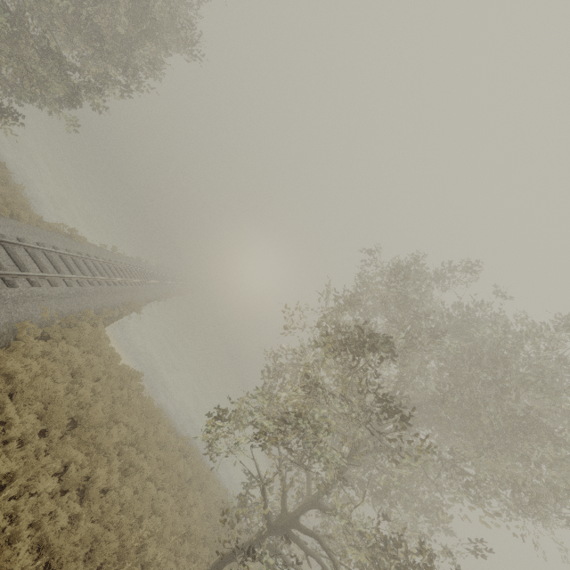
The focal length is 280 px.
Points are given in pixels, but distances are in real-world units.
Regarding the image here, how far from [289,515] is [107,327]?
1419 centimetres

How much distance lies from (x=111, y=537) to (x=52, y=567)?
183cm

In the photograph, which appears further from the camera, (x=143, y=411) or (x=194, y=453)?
(x=194, y=453)

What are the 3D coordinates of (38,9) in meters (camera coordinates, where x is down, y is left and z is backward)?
(-11.59, 10.36, -11.98)

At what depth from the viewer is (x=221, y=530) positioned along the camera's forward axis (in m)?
14.9

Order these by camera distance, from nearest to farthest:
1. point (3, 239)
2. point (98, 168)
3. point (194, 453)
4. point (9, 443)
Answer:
point (9, 443)
point (3, 239)
point (194, 453)
point (98, 168)

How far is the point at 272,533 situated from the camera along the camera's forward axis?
11016mm

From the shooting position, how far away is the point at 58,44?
13.1 metres

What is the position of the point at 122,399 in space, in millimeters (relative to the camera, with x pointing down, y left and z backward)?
(5311, 7543, -13227)

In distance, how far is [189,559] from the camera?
1147cm

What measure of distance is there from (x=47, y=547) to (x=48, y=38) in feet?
56.5

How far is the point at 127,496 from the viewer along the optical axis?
9.80 meters

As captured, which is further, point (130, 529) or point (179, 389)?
point (179, 389)

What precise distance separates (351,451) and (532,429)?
5790 mm

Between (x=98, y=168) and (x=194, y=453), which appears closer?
(x=194, y=453)

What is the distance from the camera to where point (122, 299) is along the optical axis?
21.4m

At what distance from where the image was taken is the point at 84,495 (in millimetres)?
8766

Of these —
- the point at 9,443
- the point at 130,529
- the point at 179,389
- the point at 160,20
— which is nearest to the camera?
the point at 9,443

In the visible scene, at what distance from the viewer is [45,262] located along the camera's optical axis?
44.3 ft

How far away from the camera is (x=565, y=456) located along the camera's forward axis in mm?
8695

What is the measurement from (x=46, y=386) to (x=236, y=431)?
1144 inches

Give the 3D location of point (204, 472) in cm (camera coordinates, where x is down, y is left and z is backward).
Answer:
(1106, 475, -1681)
